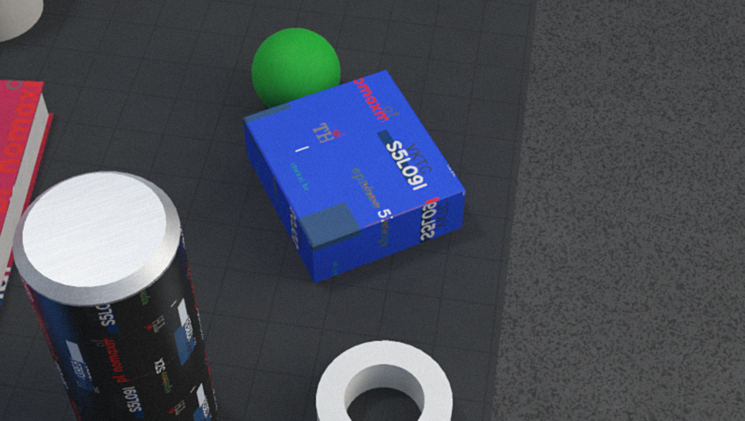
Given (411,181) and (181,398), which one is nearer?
(181,398)

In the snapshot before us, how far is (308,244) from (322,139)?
0.185 ft

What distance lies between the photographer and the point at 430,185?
0.527m

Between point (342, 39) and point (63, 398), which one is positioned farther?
point (342, 39)

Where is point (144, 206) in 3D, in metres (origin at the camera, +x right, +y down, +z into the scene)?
(-0.073, -0.001, 0.386)

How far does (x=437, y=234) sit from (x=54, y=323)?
8.21 inches

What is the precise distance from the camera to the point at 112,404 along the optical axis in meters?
0.418

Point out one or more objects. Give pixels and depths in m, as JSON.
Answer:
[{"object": "ball", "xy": [293, 67], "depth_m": 0.556}, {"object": "box", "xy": [353, 174], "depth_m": 0.530}]

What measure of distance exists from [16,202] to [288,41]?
144 mm

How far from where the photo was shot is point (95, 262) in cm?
37.2

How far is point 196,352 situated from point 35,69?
0.794 feet

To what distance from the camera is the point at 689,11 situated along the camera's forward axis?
5.276 feet

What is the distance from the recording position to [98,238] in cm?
37.8

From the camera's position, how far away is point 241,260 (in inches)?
21.13

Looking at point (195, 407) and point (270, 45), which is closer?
point (195, 407)

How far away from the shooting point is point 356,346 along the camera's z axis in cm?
48.8

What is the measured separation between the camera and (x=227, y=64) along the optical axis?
611 millimetres

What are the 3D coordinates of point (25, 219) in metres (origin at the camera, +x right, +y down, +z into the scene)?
(-0.111, 0.003, 0.383)
